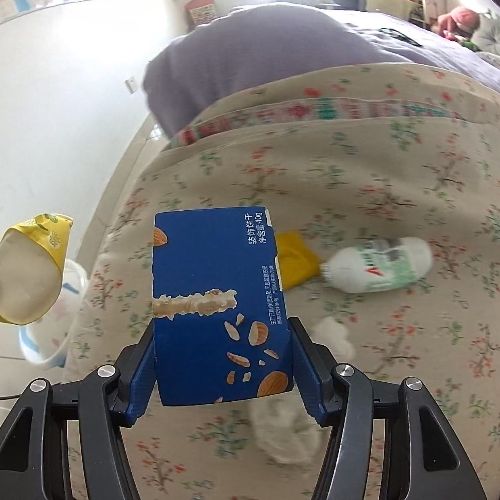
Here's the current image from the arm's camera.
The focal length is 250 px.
The blue box is approximately 5.8 cm in width.
In the depth comparison of the blue box and the white bottle, the closer one is the blue box.
A straight line from the white bottle at (380, 268) to the blue box at (220, 303) would be 16.2 cm long.
